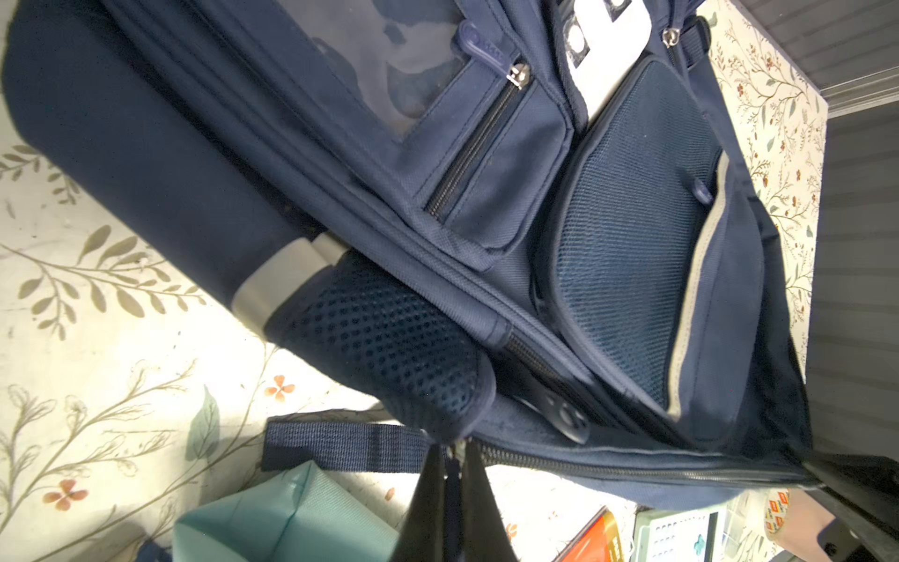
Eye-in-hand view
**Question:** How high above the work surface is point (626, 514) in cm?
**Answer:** 0.0 cm.

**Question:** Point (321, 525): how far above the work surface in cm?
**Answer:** 2.9 cm.

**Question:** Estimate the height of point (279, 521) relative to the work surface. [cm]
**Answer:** 2.9 cm.

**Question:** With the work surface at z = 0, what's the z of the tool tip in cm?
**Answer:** 11.0 cm.

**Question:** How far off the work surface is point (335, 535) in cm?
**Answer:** 3.0 cm.

